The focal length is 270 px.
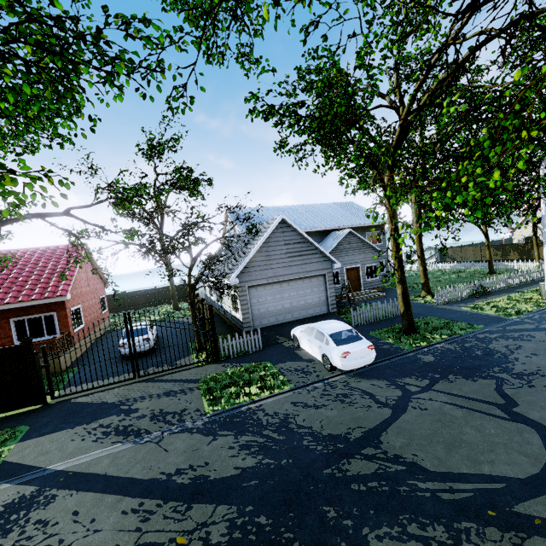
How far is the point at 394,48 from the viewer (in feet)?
17.6

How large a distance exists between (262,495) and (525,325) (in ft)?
46.0

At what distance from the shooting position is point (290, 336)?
1452 cm

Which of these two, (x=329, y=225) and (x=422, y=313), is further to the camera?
(x=329, y=225)

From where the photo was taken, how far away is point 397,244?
1289 cm

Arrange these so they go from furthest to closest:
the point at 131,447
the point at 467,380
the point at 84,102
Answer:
the point at 467,380, the point at 131,447, the point at 84,102

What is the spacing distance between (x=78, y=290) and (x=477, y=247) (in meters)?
49.6

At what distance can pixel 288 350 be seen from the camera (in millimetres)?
12945

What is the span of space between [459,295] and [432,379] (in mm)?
12103

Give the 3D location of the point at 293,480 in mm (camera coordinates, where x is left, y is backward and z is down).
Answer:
(-430, -5621, 4277)

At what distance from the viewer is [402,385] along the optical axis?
8789 millimetres

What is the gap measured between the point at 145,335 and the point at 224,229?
1753 centimetres

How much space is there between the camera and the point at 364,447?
6.29 metres

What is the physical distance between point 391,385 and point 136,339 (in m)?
12.2

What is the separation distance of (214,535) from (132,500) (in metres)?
2.13

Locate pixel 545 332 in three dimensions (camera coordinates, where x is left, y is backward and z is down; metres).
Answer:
(-11.51, -11.52, 2.50)

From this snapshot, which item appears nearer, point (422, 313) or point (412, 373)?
point (412, 373)

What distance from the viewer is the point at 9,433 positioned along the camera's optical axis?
8.57 metres

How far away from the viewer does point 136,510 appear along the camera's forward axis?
540 cm

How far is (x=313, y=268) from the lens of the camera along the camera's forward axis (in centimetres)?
1645

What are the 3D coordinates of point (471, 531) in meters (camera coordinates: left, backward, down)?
(-3.10, -4.27, 4.03)

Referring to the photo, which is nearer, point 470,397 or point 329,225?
point 470,397

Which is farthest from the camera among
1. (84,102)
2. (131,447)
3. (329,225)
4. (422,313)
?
(329,225)
